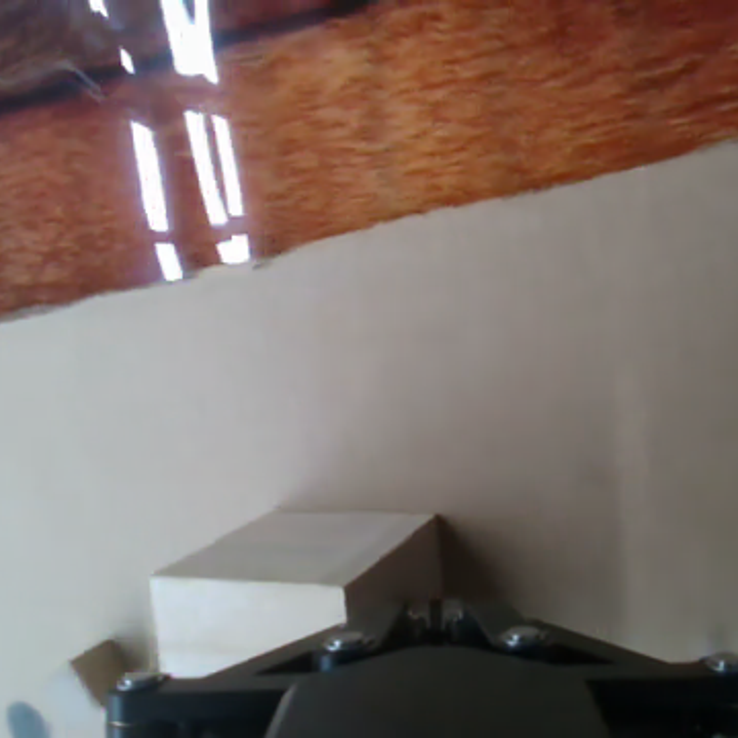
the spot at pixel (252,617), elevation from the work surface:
0.082 meters.
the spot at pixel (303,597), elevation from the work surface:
0.081 meters.
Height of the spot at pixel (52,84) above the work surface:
0.000 meters.
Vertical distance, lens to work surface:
0.251 meters.
